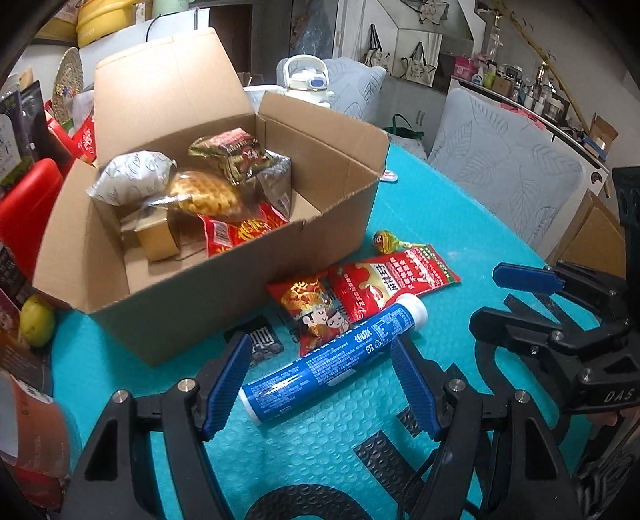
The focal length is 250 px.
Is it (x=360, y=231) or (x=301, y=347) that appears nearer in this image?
(x=301, y=347)

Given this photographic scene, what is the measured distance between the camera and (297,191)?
305mm

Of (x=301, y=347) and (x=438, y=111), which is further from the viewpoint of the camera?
(x=438, y=111)

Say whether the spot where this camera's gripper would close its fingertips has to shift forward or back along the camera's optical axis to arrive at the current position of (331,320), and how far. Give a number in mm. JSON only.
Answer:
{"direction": "forward", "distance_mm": 42}

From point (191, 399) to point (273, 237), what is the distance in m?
0.10

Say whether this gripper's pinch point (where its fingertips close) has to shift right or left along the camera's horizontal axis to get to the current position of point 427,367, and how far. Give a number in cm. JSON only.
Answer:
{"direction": "right", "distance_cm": 4.3}

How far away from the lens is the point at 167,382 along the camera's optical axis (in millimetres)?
148

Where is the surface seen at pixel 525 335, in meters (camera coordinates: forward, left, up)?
(0.081, -0.096, -0.030)

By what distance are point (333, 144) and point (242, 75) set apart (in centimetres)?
88.9

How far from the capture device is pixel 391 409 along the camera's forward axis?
0.15m

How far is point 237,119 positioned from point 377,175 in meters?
0.23

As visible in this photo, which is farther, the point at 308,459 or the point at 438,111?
the point at 438,111

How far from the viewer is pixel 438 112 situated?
1.55 metres

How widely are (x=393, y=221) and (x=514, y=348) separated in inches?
9.02

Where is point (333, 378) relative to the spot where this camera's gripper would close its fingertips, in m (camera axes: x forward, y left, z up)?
(0.014, -0.009, -0.033)

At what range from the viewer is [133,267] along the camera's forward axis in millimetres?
207

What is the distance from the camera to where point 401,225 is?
29.0 cm

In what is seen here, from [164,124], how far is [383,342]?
0.35m

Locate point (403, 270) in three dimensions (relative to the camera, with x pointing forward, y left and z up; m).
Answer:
(0.227, -0.081, 0.000)

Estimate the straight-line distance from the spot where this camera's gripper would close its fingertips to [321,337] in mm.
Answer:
36

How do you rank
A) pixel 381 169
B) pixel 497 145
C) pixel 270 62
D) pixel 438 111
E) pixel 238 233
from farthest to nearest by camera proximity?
pixel 270 62 → pixel 438 111 → pixel 497 145 → pixel 238 233 → pixel 381 169

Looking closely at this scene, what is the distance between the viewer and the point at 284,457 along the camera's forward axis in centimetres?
12.6

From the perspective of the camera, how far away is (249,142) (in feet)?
0.79

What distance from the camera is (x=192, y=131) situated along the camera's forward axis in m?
0.25

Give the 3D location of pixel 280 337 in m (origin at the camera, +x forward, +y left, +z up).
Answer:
(0.185, 0.030, -0.052)

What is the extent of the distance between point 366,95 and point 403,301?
54.5 cm

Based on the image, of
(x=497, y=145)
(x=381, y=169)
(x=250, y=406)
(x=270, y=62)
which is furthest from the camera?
(x=270, y=62)
